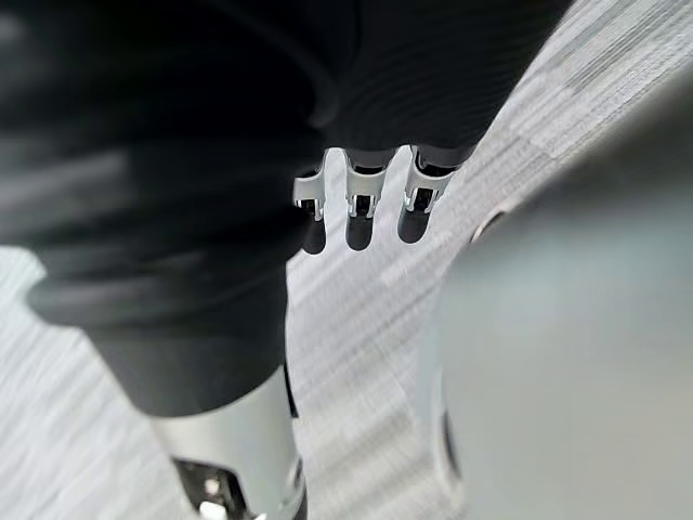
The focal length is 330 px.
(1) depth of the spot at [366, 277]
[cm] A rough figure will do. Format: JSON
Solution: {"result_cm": 72}
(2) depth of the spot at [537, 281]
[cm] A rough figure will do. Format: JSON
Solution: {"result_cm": 12}
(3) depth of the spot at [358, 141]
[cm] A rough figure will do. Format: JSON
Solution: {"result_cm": 8}
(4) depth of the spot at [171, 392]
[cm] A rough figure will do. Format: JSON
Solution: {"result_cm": 6}
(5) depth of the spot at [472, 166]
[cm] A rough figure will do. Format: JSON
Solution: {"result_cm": 66}
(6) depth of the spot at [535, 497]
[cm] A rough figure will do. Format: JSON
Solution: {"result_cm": 11}
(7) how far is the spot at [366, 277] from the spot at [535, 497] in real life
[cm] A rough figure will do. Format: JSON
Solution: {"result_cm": 61}
